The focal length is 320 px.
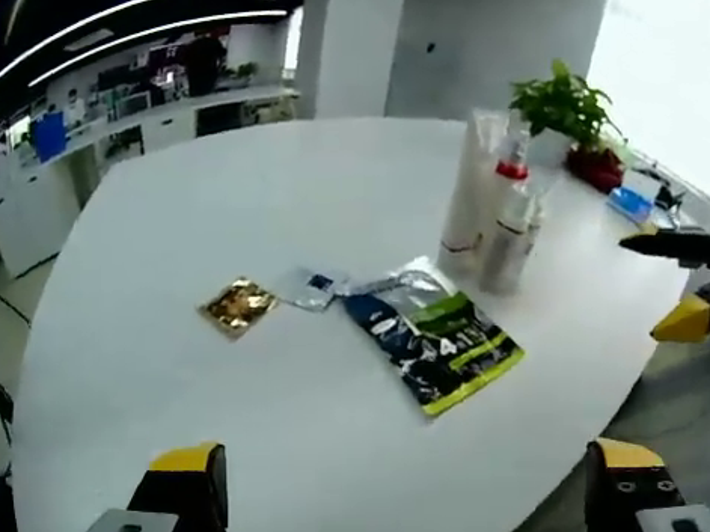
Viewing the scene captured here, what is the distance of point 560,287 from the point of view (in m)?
0.343

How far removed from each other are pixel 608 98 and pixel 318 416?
127.8cm

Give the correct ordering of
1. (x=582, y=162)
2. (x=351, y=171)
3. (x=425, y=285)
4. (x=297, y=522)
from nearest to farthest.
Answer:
(x=297, y=522) → (x=425, y=285) → (x=351, y=171) → (x=582, y=162)

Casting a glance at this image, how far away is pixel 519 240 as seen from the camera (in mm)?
284

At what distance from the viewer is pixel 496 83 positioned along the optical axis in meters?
2.210

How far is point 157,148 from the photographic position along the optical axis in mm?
1791

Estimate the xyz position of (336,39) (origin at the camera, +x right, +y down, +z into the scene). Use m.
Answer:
(-0.218, -1.875, 2.152)

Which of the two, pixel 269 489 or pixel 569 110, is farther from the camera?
pixel 569 110

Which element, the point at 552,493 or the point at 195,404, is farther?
the point at 195,404

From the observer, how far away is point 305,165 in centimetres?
63.3

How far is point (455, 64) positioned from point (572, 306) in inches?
115.90

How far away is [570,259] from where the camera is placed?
401 millimetres

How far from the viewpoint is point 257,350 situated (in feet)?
0.838

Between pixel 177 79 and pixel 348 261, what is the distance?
4093 mm

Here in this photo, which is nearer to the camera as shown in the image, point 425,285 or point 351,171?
point 425,285

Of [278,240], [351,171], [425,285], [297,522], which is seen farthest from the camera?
[351,171]

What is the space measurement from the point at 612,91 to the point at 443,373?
244.5 centimetres

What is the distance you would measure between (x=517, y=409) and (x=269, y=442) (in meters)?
0.192

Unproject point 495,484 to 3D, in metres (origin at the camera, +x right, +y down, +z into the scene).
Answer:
(0.091, 0.144, 0.161)

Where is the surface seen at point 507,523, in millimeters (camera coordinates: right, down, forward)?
(93, 163, 136)

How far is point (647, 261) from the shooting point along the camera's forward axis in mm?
441

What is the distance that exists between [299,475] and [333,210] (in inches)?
14.29

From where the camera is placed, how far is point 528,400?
21.6cm
